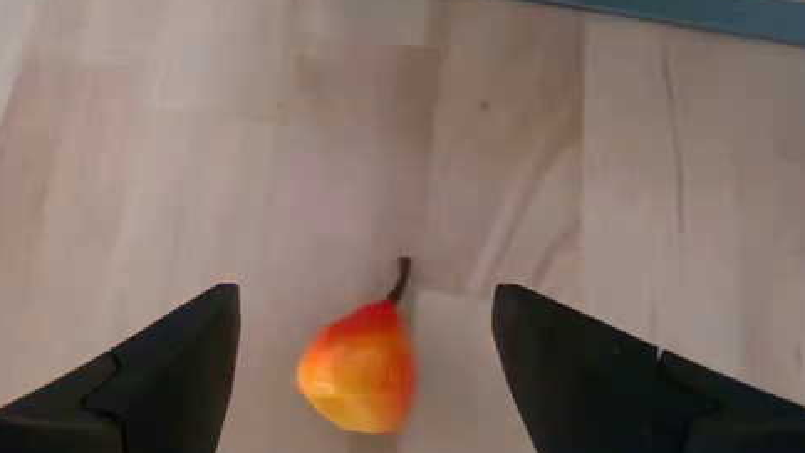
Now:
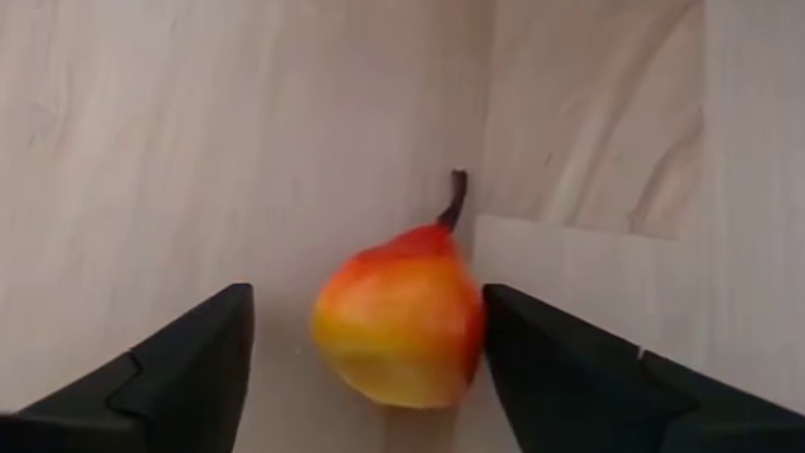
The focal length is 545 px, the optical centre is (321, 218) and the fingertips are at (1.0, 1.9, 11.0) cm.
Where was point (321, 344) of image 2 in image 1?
[303, 389]
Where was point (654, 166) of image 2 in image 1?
[544, 255]
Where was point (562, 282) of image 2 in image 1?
[476, 340]
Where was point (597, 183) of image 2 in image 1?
[503, 267]
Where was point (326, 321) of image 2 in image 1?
[306, 374]
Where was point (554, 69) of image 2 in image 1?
[475, 180]
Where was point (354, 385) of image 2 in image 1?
[327, 416]
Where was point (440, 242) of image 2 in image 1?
[383, 320]
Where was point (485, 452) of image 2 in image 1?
out of view
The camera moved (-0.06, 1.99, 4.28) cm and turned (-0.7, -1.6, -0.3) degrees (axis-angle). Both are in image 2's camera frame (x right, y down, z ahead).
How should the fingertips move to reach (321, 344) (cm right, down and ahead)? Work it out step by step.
Same point in image 1: (303, 389)
Lens distortion: small
With the camera's turn undone = (303, 389) rotated by (0.7, 1.6, 0.3) degrees = (317, 382)
Parallax in y = 382 - 344 = 38 px
Pixels from centre = 382 - 218 = 164 px
Depth = (focal length * move down - pixels from centre * move ahead) / parallax = (545 * 1.99 - 164 * 4.28) / 38 = (1084.55 - 701.92) / 38 = 382.63 / 38 = 10.1 cm
Right of the camera = (x - centre x) * depth / focal length = (321 - 321) * 10.1 / 545 = 0.0 cm
Down from the camera = (y - centre y) * depth / focal length = (344 - 218) * 10.1 / 545 = 2.3 cm
Offset = (right, down, depth) - fingertips = (0.0, 2.3, 10.1) - (1.0, 1.9, 11.0) = (-1.0, 0.4, -0.9) cm
Between the fingers? yes
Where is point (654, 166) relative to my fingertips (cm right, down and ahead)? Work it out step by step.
Same point in image 1: (544, 255)
Lens distortion: small
With the camera's turn undone = (544, 255) rotated by (0.7, 1.6, 0.3) degrees = (562, 250)
Parallax in x = 562 - 654 = -92 px
Pixels from centre = 562 - 321 = 241 px
Depth = (focal length * move right - pixels from centre * move ahead) / parallax = (545 * (-0.06) - 241 * 4.28) / (-92) = (-32.7 - 1031.48) / (-92) = -1064.18 / (-92) = 11.6 cm
Right of the camera = (x - centre x) * depth / focal length = (654 - 321) * 11.6 / 545 = 7.1 cm
Down from the camera = (y - centre y) * depth / focal length = (166 - 218) * 11.6 / 545 = -1.1 cm
Offset = (right, down, depth) - fingertips = (7.1, -1.1, 11.6) - (1.0, 1.9, 11.0) = (6.1, -3.0, 0.6) cm
Between the fingers? no
